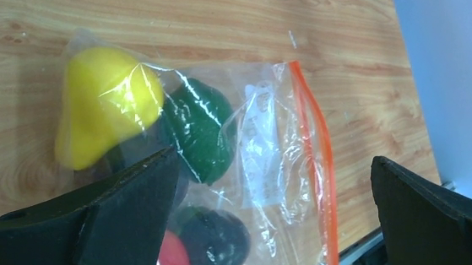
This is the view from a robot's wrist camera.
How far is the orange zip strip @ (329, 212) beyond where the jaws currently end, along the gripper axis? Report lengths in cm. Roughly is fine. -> 5 cm.
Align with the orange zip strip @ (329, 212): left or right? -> Right.
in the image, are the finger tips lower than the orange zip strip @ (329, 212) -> No.
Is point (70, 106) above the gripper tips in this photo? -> Yes.
